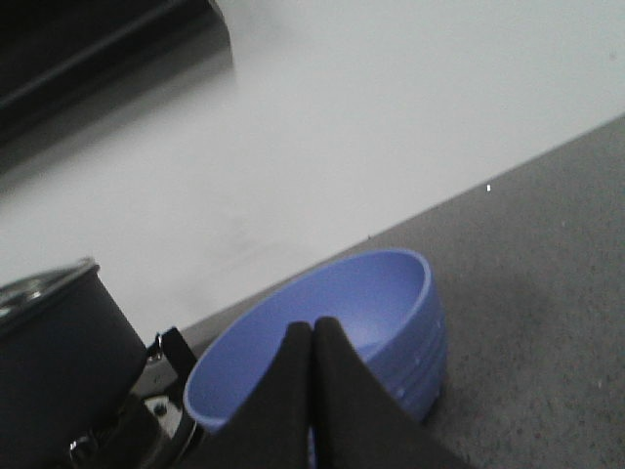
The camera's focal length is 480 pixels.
Let me know the depth of point (515, 270).
a) 710 millimetres b) 172 millimetres c) 350 millimetres d) 85 millimetres
c)
What's the straight distance from point (54, 182) over to point (74, 319)?
a) 530 millimetres b) 348 millimetres
b)
Find the depth of point (319, 80).
a) 915 millimetres b) 562 millimetres
b)
Not the pixel distance, the real one: how far is point (189, 321) from point (515, 270)?
a) 810 millimetres b) 429 millimetres
b)
In this photo, does point (54, 182) lie less than 1300 millimetres from the point the shot was taken from?
a) No b) Yes
b)
Depth to point (181, 131), please.
a) 574 millimetres b) 297 millimetres
a)
Who is nearer to the camera, point (74, 319) or point (218, 201)?
a) point (74, 319) b) point (218, 201)
a)
Estimate depth: point (189, 321).
a) 630 millimetres b) 1304 millimetres c) 2701 millimetres
a)
